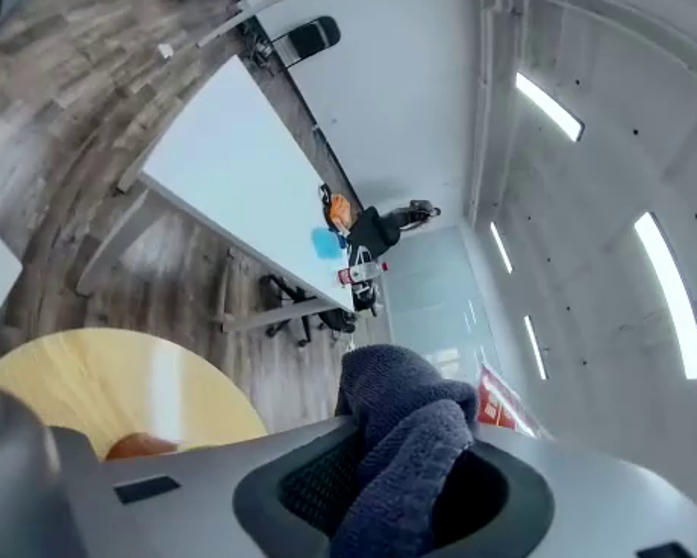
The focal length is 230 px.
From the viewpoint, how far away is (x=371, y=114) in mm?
3461

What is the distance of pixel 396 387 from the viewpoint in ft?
0.266

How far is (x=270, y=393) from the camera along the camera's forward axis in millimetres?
1424

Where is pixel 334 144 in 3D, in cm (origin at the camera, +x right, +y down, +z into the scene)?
(-32.9, -243.2, 396.8)

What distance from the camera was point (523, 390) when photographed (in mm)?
3728

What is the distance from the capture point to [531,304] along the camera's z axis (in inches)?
168.70

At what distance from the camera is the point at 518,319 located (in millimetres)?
4297

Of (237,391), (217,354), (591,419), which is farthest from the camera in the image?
(591,419)

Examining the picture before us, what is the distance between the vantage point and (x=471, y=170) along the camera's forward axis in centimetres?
434.9

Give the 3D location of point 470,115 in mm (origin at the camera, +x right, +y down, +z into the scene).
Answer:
(2003, -2988, 3285)

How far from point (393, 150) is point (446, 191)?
1.731 metres

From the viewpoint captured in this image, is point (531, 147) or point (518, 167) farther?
point (518, 167)

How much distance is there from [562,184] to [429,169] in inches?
102.00

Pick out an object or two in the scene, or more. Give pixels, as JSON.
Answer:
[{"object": "cloth", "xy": [396, 476]}, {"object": "tag", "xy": [496, 401]}]

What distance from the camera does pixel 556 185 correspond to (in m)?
2.717

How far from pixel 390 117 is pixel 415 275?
3588 mm

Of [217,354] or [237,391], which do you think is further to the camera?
[217,354]

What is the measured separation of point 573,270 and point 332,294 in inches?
168.18
